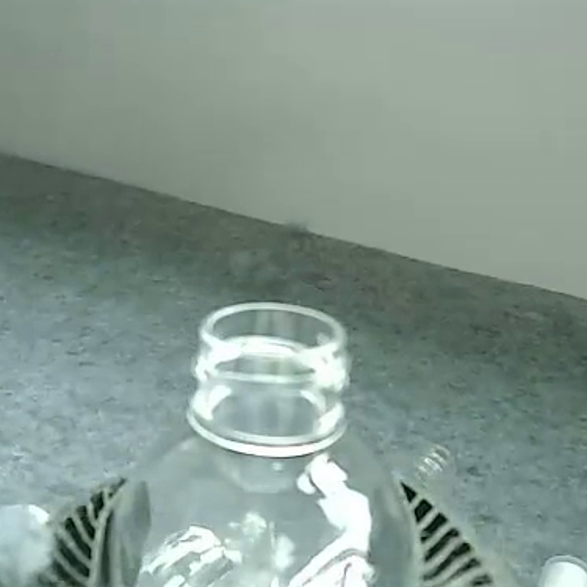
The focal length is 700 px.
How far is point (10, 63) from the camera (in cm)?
60.4
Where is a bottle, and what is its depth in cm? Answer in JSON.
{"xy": [265, 558], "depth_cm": 9.8}
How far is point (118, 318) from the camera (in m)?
0.417
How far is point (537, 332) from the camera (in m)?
0.407
